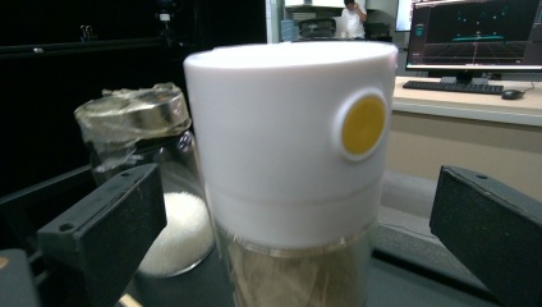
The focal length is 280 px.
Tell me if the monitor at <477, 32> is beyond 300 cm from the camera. No
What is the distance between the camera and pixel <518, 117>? 110.2 cm
